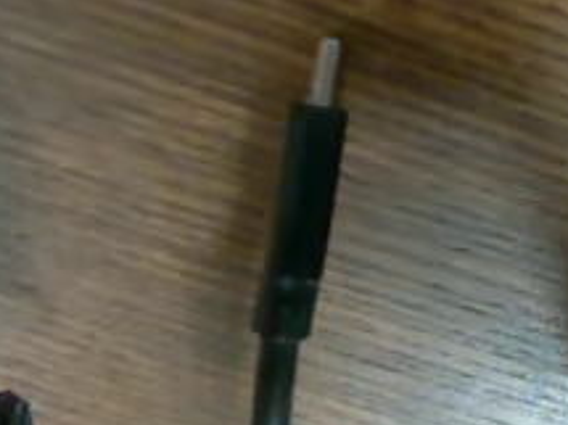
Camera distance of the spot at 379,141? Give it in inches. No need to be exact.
4 in
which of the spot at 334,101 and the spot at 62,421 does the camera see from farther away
the spot at 62,421
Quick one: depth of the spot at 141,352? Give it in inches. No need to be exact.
5 in
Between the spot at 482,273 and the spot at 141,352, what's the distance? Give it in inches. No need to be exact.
2 in
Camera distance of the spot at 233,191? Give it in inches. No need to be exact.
4 in
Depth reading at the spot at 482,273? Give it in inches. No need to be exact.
4 in
